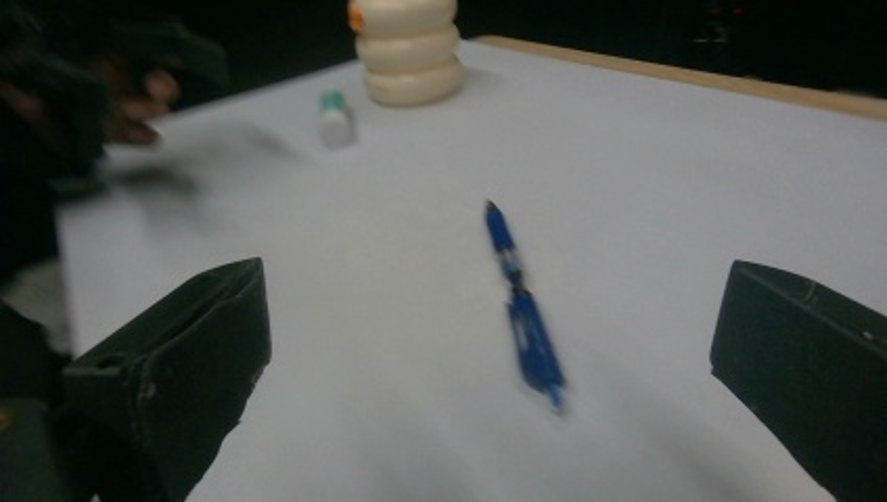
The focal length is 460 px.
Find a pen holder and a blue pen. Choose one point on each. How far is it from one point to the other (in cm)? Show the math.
Pen holder: at (404, 28), depth ≈ 41.3 cm
Blue pen: at (540, 369), depth ≈ 18.1 cm
Difference in the image plane ≈ 26.1 cm
Depth difference = 41.3 - 18.1 = 23.2 cm
Straight-line distance = √(difference in the image plane² + depth difference²) = √(26.1² + 23.2²) = 34.9 cm
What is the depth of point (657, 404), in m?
0.171
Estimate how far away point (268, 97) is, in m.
0.535
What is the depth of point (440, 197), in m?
0.311
